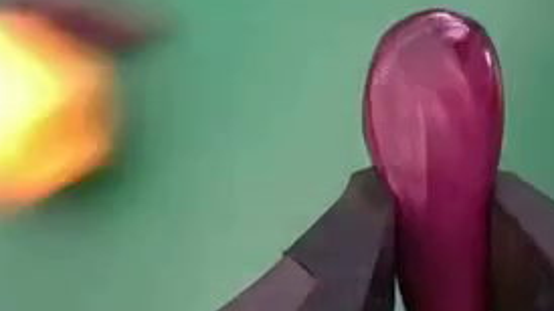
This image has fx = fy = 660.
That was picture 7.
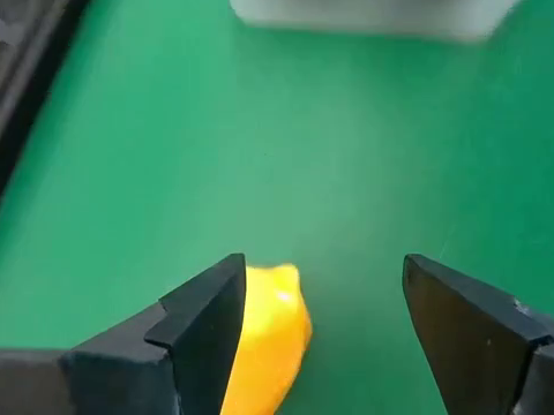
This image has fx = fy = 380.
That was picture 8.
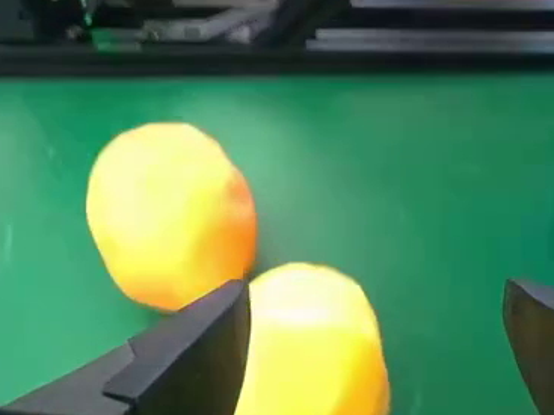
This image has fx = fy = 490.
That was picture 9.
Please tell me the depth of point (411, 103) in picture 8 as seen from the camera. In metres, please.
0.218
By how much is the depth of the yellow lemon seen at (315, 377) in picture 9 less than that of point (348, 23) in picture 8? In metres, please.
0.115
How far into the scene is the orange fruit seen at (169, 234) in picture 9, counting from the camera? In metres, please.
0.155
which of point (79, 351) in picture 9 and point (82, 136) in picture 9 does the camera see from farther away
point (82, 136) in picture 9
